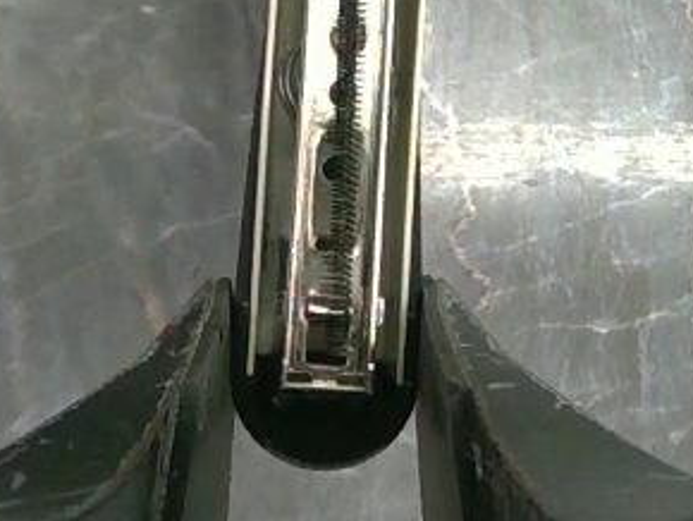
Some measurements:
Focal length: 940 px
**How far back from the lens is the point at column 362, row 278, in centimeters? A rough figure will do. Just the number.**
14

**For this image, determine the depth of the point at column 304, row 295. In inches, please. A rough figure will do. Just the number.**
6

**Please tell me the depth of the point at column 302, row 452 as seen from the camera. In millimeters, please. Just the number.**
139

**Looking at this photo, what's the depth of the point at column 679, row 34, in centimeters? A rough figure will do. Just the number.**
18

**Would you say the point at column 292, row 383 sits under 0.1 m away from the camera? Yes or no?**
no

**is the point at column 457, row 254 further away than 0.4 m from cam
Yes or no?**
no

